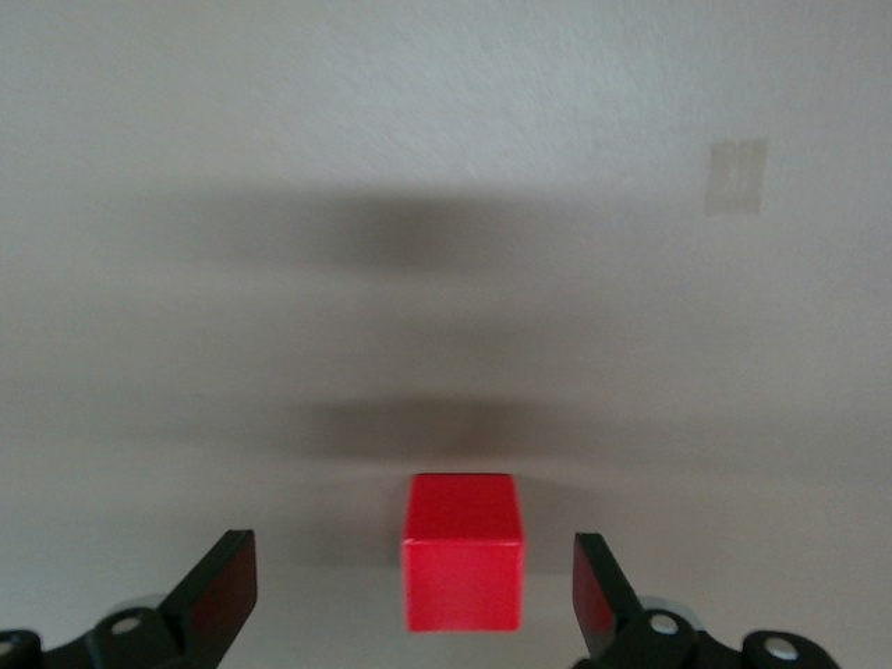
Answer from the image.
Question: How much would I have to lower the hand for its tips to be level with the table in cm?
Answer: 8.8 centimetres

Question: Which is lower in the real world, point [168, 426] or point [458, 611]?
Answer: Point [168, 426]

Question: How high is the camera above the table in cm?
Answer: 22.4 centimetres

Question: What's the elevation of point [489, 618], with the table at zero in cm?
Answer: 5.1 centimetres

